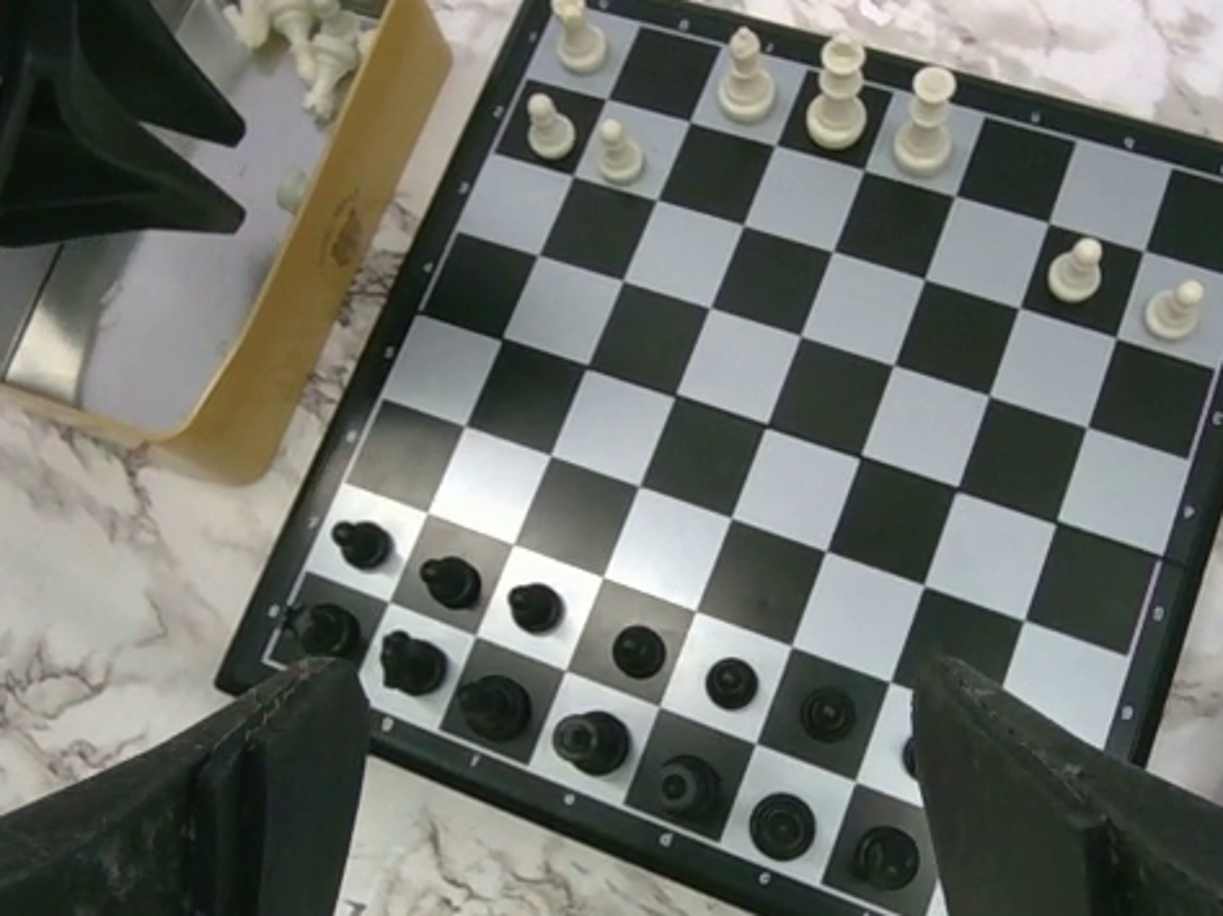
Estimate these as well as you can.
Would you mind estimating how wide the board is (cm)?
27.9 centimetres.

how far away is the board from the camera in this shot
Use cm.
36.6 centimetres.

